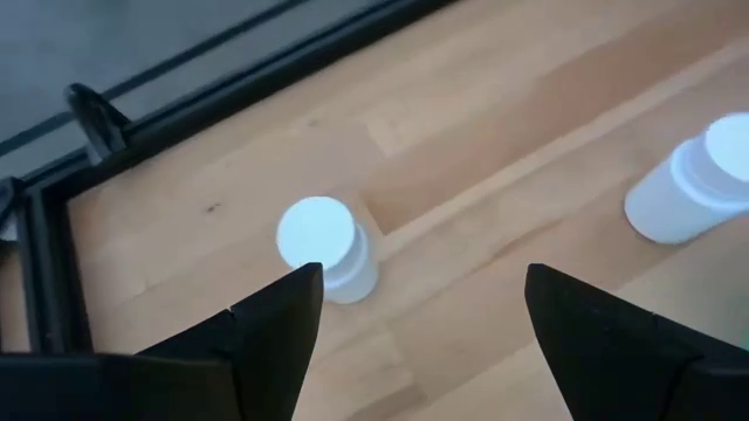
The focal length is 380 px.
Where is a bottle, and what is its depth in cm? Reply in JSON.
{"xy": [691, 194], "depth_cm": 17.5}
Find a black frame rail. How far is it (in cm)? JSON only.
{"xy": [125, 140], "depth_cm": 26.3}
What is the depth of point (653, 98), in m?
0.25
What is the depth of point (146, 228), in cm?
25.1
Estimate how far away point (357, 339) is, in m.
0.21
